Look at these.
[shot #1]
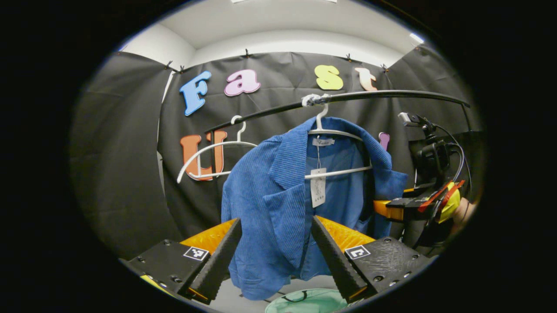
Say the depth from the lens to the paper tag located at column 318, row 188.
256 mm
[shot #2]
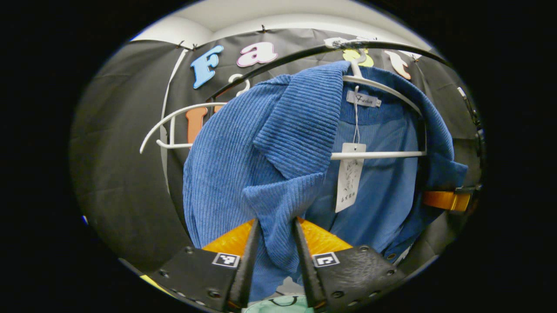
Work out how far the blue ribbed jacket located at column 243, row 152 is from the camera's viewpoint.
115 mm
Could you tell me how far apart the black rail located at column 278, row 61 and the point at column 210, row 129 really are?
171 mm
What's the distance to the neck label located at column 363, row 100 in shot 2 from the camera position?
118 mm
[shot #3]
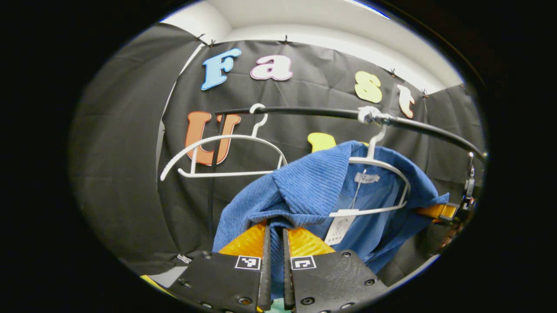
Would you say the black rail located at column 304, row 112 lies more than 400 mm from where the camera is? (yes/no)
No
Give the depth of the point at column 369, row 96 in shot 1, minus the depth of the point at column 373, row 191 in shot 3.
29 mm
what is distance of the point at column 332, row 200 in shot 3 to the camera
106 mm
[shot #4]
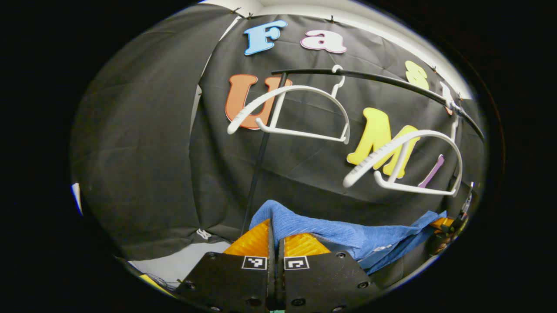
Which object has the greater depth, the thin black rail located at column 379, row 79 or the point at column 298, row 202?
The point at column 298, row 202
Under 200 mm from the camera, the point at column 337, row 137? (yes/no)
No
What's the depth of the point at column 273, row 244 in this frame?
87 mm
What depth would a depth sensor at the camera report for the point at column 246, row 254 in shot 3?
68 mm
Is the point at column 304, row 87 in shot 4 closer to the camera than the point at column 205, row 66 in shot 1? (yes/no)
Yes
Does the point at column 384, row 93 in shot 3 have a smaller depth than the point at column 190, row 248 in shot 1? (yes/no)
No
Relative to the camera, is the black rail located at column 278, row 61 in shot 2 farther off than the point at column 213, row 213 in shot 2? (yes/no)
Yes
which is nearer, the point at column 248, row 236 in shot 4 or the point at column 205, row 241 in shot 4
The point at column 248, row 236 in shot 4
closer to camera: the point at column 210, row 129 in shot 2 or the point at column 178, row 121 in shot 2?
The point at column 210, row 129 in shot 2
